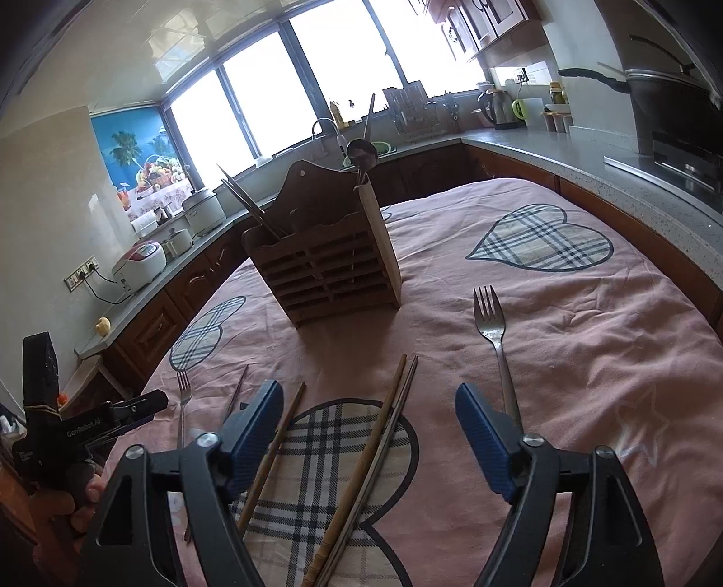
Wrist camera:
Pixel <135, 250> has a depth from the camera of 104.3 cm.
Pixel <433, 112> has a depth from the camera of 140.7 cm.
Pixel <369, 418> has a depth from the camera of 20.5 cm.
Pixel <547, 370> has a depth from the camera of 17.2 cm.
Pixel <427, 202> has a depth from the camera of 57.4 cm.
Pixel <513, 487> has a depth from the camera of 5.7 cm.
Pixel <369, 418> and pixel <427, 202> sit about 50.7 cm from each other.
